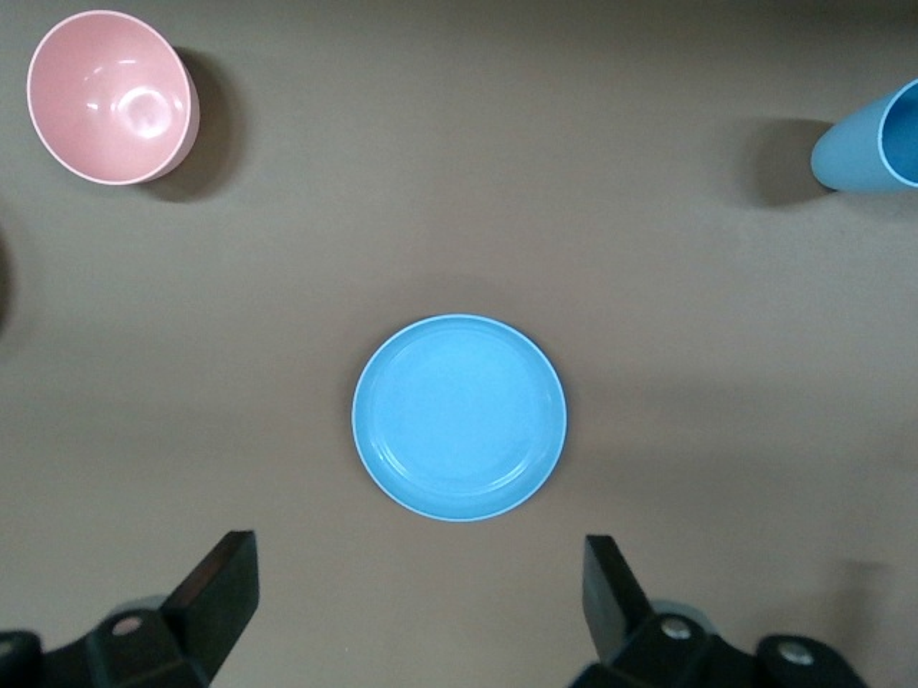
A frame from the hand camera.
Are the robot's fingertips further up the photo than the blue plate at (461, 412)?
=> no
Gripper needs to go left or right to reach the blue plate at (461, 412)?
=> right
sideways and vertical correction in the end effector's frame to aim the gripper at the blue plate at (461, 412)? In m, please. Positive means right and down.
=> 0.013, 0.045
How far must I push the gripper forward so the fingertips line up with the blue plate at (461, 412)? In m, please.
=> 0.363
